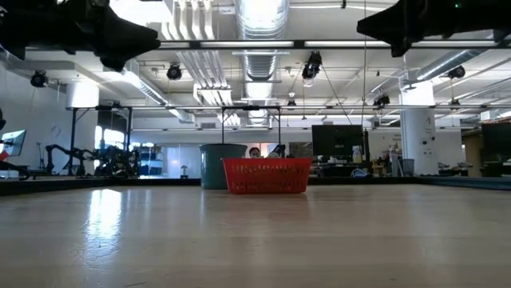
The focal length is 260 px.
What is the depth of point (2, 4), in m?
0.386
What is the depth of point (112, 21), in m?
0.402
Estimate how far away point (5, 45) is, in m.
0.379
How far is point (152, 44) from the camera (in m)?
0.457
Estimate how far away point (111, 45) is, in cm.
40.5
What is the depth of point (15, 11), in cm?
38.0
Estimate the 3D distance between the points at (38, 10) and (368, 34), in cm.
52.1
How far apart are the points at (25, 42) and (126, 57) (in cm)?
13.9
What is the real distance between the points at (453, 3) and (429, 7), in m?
0.088
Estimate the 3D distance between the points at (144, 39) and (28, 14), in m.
0.160
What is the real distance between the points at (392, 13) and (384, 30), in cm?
2.9
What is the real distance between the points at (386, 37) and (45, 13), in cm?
53.9
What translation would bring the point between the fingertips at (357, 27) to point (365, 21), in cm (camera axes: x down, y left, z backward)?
-0.4, -0.7, 1.5
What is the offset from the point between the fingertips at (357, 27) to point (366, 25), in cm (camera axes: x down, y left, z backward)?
0.3, -0.8, 1.6
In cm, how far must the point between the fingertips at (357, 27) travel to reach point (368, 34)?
2.2
